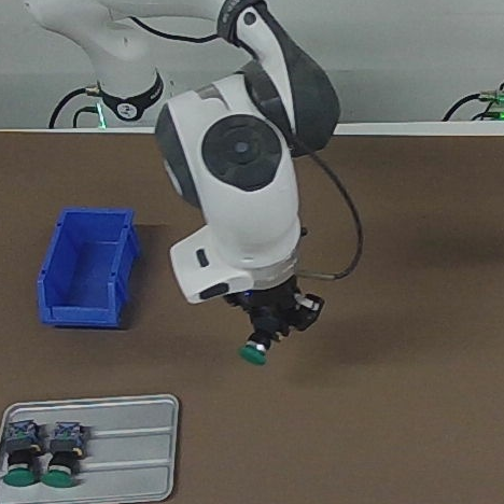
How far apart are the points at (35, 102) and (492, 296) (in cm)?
152.4
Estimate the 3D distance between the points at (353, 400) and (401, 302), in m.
0.180
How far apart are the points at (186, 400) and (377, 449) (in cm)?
27.5
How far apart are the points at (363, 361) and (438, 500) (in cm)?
22.0
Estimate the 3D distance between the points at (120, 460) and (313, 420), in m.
0.262
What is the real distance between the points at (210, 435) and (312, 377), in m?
0.163
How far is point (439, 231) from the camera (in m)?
1.113
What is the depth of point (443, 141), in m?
1.245
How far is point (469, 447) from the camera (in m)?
0.900
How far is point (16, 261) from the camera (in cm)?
106.2
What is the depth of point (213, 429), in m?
0.907
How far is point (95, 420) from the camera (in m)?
0.906
